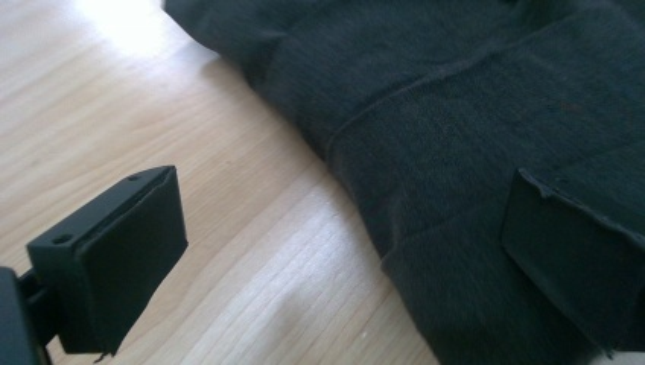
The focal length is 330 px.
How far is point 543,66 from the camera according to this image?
0.148 metres

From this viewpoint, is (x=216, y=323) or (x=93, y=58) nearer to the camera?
(x=216, y=323)

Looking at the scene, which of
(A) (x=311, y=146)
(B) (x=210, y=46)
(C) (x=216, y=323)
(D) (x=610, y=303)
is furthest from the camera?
(B) (x=210, y=46)

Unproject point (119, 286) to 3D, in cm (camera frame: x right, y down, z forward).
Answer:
(-4.2, 2.1, 6.7)

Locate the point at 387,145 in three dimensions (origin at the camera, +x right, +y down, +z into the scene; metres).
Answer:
(0.028, -0.016, 0.142)

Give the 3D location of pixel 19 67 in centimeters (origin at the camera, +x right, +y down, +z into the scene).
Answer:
(-23.2, -8.8, 25.1)

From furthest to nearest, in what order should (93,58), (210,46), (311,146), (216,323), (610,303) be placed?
(93,58) → (210,46) → (311,146) → (216,323) → (610,303)

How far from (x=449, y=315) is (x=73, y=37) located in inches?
12.92

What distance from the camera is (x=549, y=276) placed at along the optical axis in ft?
0.254

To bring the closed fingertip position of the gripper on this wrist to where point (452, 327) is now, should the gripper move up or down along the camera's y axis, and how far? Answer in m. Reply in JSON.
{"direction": "down", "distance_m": 0.049}

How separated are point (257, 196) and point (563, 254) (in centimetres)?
13.6

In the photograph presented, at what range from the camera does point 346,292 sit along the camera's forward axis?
149 mm

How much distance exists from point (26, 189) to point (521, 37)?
0.941ft

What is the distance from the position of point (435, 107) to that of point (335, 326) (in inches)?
4.13

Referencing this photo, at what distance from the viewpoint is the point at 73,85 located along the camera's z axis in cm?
23.4

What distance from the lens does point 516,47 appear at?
0.519 ft

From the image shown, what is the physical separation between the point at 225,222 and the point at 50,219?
10.3 centimetres

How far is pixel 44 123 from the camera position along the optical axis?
219 mm

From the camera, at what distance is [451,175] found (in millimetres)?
121

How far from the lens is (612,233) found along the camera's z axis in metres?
0.062

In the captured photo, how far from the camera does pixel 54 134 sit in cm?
21.4

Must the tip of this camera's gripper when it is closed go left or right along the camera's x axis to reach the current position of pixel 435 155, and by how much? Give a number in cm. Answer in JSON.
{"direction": "right", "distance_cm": 3.9}

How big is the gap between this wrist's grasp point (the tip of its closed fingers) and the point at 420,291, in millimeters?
50

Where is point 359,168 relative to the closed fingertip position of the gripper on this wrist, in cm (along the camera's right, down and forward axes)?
(1.2, -0.2, 4.2)

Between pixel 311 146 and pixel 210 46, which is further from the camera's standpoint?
pixel 210 46

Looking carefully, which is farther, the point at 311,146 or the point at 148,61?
the point at 148,61

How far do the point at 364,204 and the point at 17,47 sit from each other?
1.017 ft
